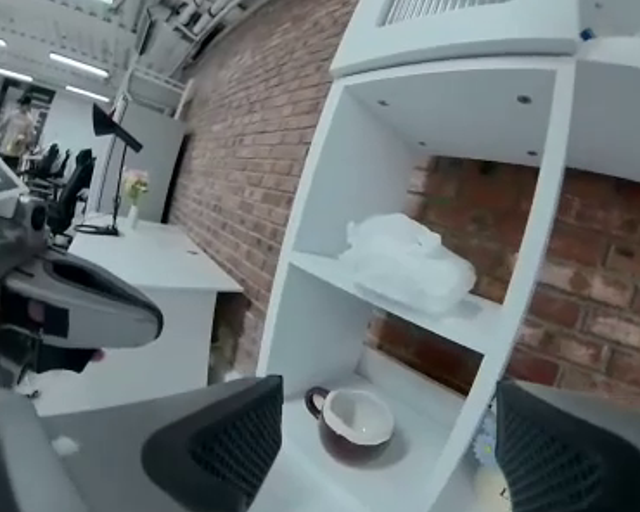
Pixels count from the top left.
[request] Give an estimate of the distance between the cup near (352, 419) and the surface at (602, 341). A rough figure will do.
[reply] Roughly 43 cm.
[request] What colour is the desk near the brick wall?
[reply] The desk is white.
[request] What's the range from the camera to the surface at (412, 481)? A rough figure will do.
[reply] Roughly 26 cm.
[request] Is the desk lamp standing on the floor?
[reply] No, it is standing on the white desk.
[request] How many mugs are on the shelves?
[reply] One mug.
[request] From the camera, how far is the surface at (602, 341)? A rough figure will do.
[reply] Roughly 26 cm.
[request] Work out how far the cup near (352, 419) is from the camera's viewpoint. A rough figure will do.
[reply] Roughly 34 cm.
